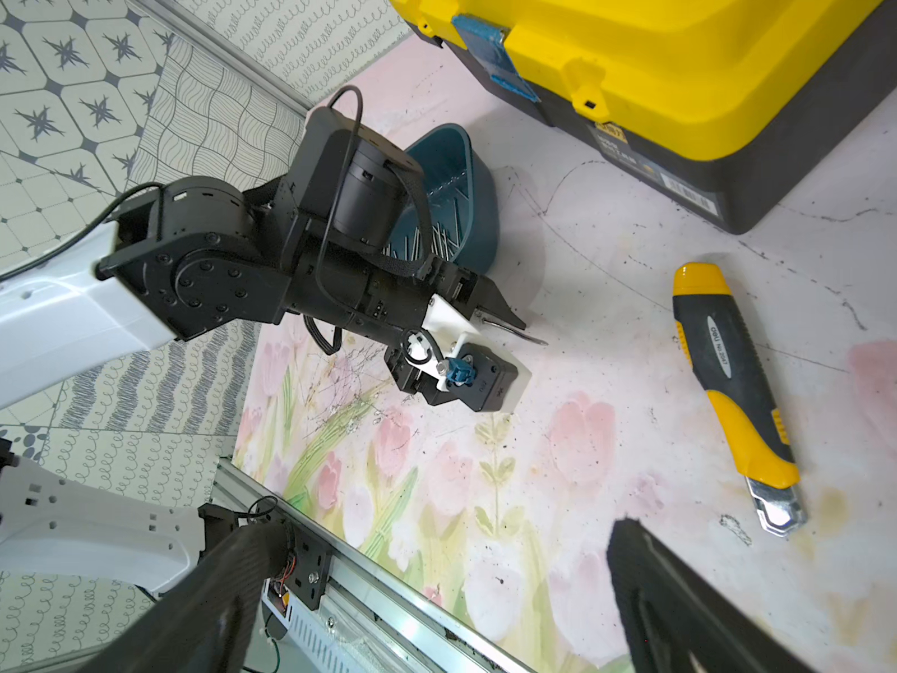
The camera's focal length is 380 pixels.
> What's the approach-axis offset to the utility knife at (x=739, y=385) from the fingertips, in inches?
The utility knife at (x=739, y=385): 5.0 inches.
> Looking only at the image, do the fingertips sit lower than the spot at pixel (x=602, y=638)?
No.
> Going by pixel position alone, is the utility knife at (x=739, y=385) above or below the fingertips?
In the camera image, the utility knife at (x=739, y=385) is above the fingertips.
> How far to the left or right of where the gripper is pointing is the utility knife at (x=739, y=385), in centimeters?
I'd say 18.3 centimeters right.
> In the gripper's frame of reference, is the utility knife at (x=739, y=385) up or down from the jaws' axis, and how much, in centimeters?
Move the gripper 4.2 centimeters down.
